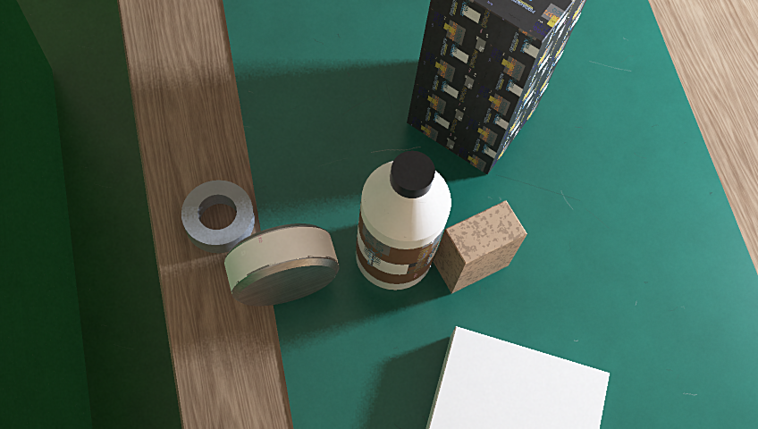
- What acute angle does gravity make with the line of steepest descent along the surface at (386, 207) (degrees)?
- 32°.
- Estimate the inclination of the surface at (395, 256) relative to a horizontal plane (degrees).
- 90°.
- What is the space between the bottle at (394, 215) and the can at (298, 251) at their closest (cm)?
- 2 cm.
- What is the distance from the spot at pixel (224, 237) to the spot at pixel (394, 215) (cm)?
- 17 cm.
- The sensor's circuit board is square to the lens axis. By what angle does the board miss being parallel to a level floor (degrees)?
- 24°.
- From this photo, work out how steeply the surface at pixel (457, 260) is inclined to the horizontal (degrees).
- 89°.
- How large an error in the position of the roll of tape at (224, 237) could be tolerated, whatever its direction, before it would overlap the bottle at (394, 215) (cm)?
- 9 cm.
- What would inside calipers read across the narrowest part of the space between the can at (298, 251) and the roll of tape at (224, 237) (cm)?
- 2 cm.
